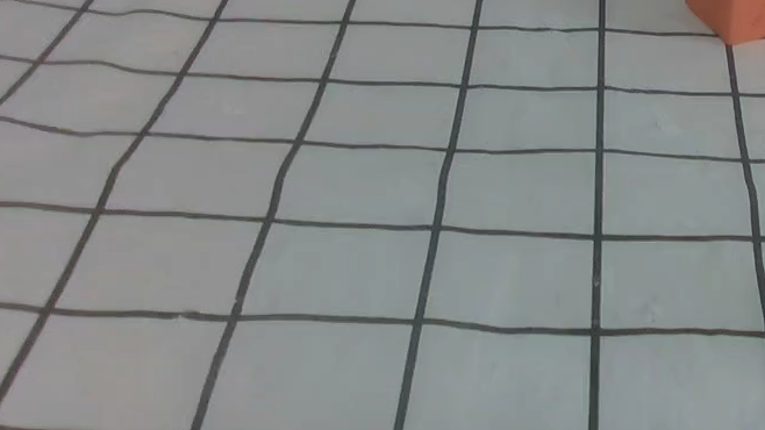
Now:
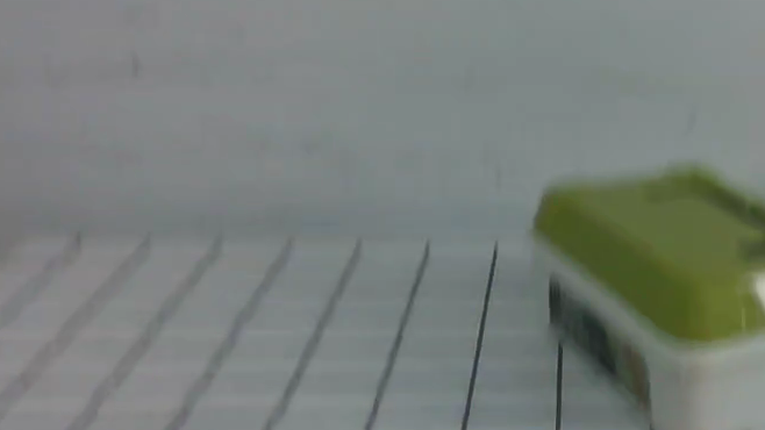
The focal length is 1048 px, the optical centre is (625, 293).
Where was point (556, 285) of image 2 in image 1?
out of view
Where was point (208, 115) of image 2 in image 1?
out of view
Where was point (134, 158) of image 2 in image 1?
out of view
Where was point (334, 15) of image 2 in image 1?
out of view
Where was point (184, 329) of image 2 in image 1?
out of view
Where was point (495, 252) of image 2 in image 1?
out of view
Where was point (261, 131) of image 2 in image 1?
out of view
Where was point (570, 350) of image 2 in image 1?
out of view
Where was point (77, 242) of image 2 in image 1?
out of view
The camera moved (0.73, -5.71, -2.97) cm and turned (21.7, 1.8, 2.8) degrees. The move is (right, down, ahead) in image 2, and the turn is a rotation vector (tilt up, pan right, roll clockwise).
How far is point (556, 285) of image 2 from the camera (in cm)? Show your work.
Match in image 1: out of view, so can't triangulate
Depth by eye ≈ 60.0 cm
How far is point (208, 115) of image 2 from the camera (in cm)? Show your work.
Match in image 1: out of view, so can't triangulate
Depth by eye ≈ 72.8 cm
